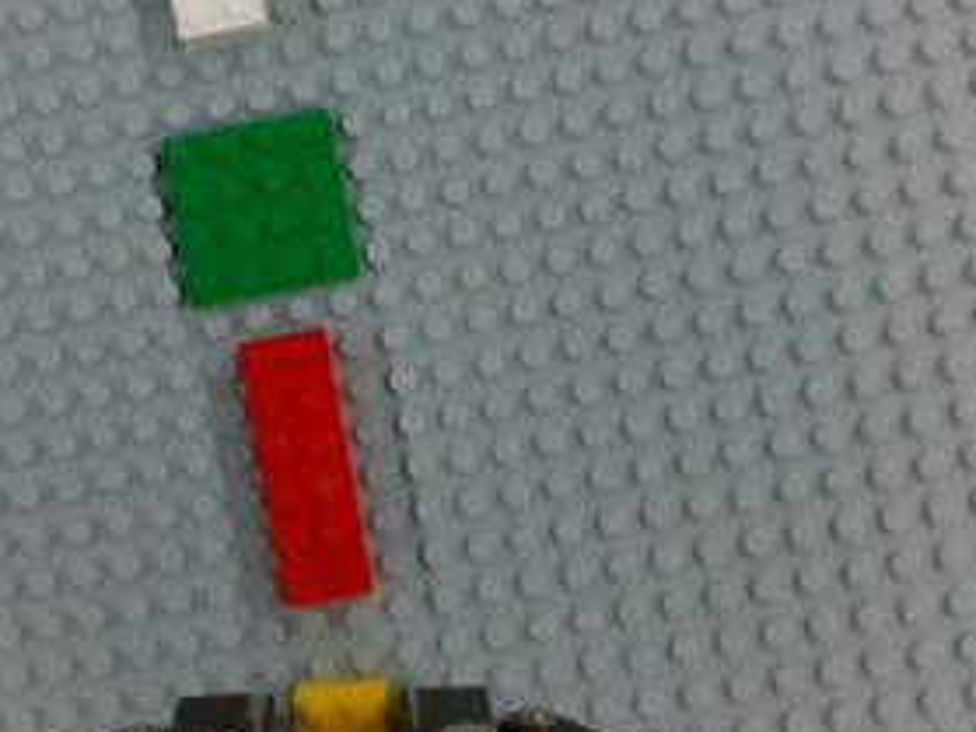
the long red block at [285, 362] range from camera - 278 mm
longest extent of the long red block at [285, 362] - 46 mm
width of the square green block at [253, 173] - 32 mm
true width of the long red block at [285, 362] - 16 mm
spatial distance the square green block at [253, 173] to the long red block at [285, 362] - 35 mm
